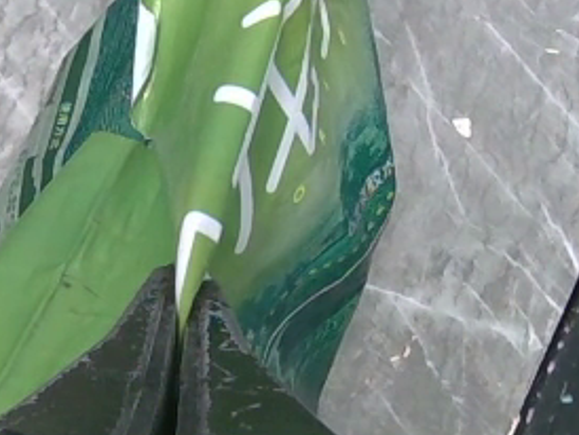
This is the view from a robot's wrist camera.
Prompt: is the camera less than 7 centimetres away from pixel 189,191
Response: No.

